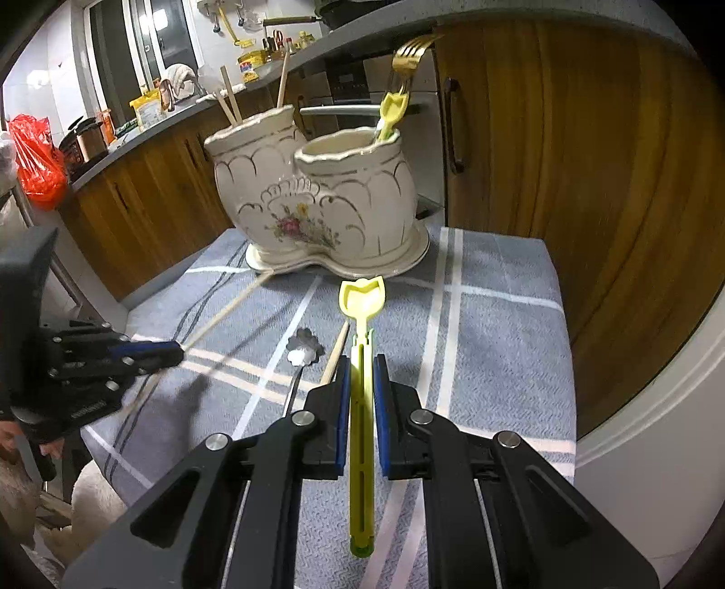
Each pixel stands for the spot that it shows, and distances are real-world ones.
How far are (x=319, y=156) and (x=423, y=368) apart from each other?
0.155 m

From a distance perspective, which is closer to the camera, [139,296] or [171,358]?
[171,358]

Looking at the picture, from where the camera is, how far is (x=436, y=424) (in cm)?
7.2

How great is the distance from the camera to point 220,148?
174mm

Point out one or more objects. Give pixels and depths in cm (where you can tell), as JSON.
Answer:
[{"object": "yellow utensil", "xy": [392, 113], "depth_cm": 17.2}, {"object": "yellow-green plastic fork", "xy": [362, 308], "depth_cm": 14.6}, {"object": "gold fork", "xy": [408, 49]}, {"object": "kitchen counter", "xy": [135, 131]}, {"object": "holder", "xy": [317, 204], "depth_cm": 18.6}]

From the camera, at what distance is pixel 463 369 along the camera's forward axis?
16.9 centimetres

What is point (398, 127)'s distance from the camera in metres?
0.450

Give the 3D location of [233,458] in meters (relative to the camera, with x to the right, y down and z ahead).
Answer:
(-0.035, 0.044, 0.062)

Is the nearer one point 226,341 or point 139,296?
point 226,341

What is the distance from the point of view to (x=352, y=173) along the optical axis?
0.167 metres

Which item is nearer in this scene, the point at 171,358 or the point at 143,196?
the point at 171,358

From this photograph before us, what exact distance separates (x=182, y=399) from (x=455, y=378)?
0.699 ft

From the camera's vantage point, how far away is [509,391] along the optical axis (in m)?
0.151

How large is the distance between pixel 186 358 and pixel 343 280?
0.548 ft

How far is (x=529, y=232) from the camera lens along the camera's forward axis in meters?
0.324

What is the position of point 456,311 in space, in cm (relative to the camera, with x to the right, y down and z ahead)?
(7.4, 1.1, 20.4)

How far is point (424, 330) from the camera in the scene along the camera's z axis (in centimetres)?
19.8

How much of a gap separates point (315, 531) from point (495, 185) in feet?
1.397
